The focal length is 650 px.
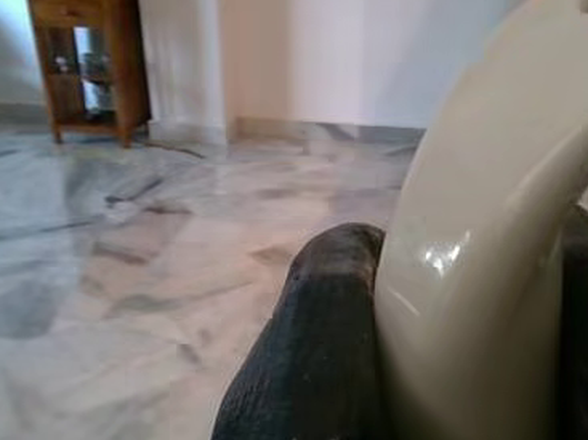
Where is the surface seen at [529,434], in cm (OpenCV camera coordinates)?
(2.4, 2.2, 6.2)

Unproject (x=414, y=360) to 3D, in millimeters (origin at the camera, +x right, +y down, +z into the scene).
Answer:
(12, 14, 61)

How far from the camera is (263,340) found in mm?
68

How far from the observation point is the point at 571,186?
0.054m

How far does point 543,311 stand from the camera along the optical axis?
6.0 centimetres

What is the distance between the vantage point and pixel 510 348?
5.8 centimetres

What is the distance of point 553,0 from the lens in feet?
0.226

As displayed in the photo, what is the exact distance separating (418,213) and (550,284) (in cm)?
1.5

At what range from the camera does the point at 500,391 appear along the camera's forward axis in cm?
6.0

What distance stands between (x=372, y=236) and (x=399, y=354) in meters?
0.023

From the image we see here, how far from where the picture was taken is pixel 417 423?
6.2cm

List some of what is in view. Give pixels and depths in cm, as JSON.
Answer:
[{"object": "dustpan handle", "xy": [535, 178], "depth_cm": 5.5}]

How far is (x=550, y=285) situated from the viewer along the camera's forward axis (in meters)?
0.060
